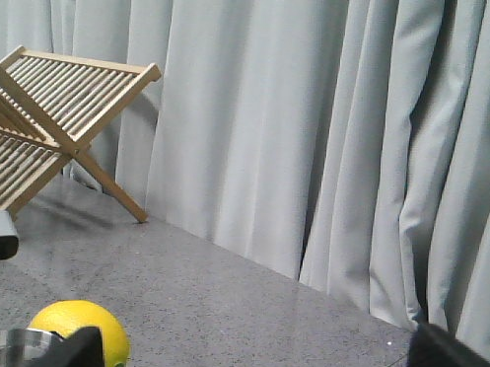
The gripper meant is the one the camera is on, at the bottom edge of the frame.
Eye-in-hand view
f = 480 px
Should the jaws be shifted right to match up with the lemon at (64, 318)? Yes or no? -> no
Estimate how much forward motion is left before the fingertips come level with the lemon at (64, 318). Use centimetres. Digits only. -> 21.6
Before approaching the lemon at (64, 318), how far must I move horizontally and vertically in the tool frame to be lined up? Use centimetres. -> left 14.5, down 11.9
